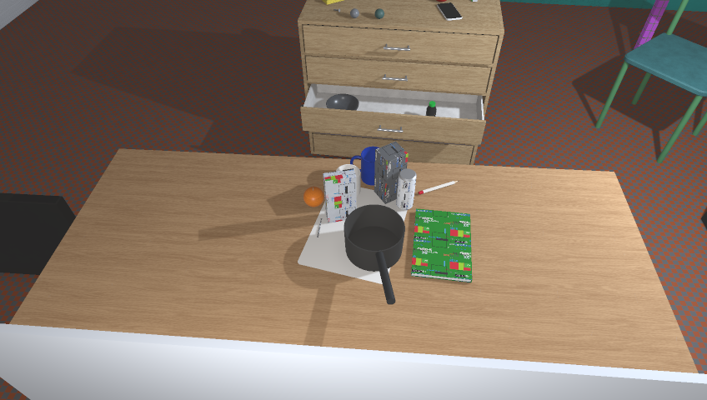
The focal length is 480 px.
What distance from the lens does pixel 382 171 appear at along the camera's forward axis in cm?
143.9

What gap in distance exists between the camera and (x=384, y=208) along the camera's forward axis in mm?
1386

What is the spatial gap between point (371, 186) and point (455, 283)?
437mm

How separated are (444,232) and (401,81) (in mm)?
1062

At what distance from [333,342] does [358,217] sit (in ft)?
1.23

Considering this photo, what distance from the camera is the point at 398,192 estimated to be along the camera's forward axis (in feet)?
4.79

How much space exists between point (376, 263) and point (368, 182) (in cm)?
34.3

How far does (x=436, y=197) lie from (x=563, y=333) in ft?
1.77

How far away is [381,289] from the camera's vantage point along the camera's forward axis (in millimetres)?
1302

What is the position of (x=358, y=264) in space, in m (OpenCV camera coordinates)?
(0.015, 0.180, 1.339)

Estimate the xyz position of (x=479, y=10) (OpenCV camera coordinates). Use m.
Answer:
(0.568, -0.852, 2.158)

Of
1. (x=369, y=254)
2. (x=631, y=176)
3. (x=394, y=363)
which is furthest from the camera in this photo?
(x=631, y=176)

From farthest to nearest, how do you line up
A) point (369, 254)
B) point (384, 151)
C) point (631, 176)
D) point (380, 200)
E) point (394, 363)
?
point (631, 176)
point (380, 200)
point (384, 151)
point (369, 254)
point (394, 363)

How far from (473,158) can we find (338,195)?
1363 mm

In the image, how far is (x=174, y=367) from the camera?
1100 millimetres

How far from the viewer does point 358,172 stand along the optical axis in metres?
1.51

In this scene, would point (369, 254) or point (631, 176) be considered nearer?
point (369, 254)

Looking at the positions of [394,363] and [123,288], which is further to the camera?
[123,288]

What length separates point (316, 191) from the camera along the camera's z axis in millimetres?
1476

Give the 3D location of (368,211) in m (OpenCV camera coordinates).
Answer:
(0.043, 0.033, 1.400)

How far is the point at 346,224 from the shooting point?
135.5cm

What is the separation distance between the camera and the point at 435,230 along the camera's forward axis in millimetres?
1423
